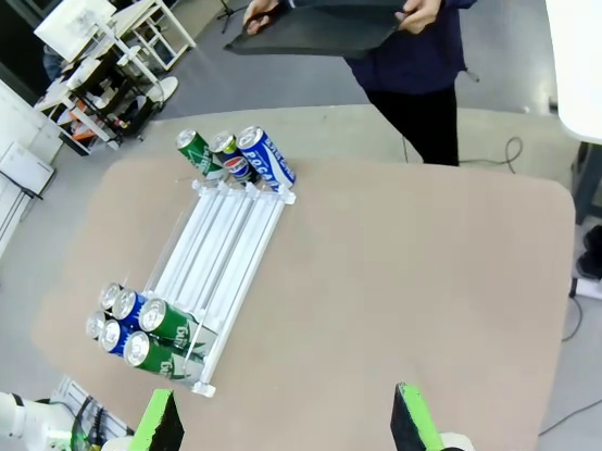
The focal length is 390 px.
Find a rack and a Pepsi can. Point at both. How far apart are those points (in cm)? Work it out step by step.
Rack: pixel (209, 271), depth ≈ 71.2 cm
Pepsi can: pixel (223, 146), depth ≈ 68.0 cm
Offset in the image plane ≈ 22.7 cm
Depth offset = 71.2 - 68.0 = 3.2 cm
Straight-line distance = √(offset in the image plane² + depth offset²) = √(22.7² + 3.2²) = 22.9 cm
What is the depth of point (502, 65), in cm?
174.0
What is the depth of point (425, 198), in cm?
58.9
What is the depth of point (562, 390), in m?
1.088
